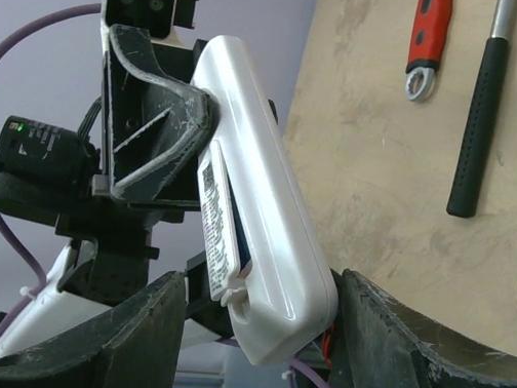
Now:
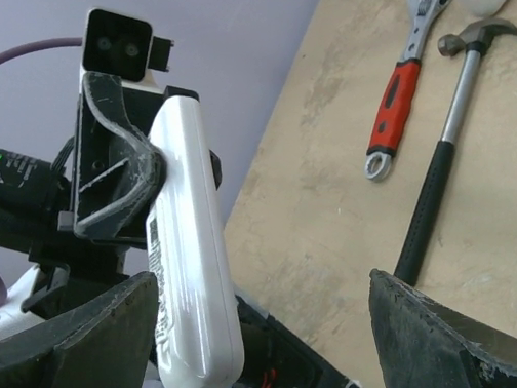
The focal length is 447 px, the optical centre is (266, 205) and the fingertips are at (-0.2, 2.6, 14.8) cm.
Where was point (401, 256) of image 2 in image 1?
[454, 183]
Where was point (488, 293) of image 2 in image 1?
out of view
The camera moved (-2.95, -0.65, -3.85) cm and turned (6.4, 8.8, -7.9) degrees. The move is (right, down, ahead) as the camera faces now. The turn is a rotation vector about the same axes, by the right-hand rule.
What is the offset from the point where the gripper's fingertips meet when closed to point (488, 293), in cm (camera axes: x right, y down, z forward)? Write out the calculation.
Same point in image 1: out of view, so can't triangulate
Depth by eye ≈ 30.9 cm
Right of the camera ≈ 15.5 cm
Down from the camera ≈ 6.1 cm
Offset = (right, down, depth) - fingertips = (15.5, 6.1, 30.9) - (-0.2, 2.6, 14.8) = (15.7, 3.5, 16.1) cm
Between the fingers? no
